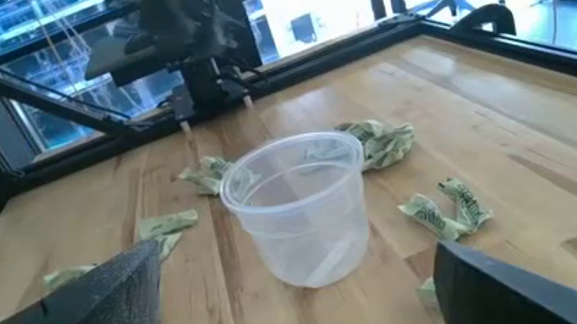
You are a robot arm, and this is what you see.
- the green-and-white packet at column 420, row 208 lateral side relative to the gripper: right
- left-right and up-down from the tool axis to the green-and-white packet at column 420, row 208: right 11.5 cm and down 9.8 cm
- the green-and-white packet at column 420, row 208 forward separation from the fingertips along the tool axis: 24.6 cm
